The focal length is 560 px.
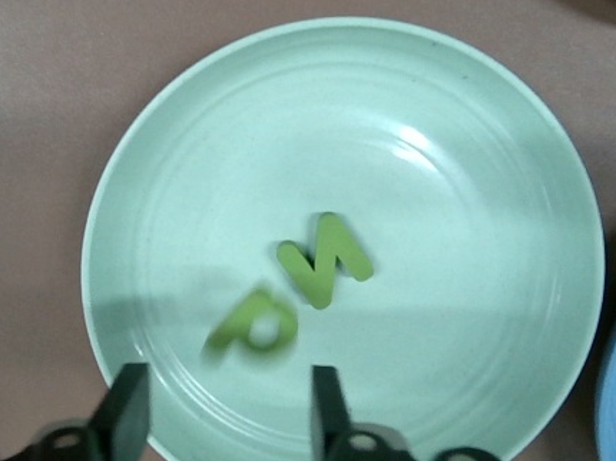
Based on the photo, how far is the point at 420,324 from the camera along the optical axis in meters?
0.241

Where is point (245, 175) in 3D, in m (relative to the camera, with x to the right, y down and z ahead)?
(-0.025, -0.022, 0.222)

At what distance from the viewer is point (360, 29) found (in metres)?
0.197

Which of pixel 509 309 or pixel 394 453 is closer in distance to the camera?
pixel 394 453

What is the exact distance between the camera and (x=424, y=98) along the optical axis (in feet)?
0.705

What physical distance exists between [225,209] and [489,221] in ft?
0.351

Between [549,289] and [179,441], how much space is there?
0.160m

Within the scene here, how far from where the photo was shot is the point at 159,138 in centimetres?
20.5

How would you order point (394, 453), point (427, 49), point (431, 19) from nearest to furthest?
point (394, 453), point (427, 49), point (431, 19)

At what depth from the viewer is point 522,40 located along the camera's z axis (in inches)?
8.86

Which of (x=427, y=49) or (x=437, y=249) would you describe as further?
(x=437, y=249)

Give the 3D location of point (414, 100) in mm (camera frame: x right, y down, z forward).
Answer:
(41, -50, 216)

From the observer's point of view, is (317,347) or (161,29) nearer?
(161,29)

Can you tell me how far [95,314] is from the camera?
209 millimetres

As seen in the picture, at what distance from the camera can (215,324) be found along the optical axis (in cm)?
23.4

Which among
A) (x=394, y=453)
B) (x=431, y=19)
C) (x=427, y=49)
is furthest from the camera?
(x=431, y=19)

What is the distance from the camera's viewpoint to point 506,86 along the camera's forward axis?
202mm

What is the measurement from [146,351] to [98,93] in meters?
0.107

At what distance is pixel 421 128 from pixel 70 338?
173 millimetres

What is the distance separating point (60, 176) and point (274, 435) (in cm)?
14.3

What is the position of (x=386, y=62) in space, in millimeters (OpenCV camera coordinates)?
(29, -63, 207)

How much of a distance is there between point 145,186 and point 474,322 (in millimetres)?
147

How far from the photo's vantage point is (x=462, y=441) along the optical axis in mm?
240
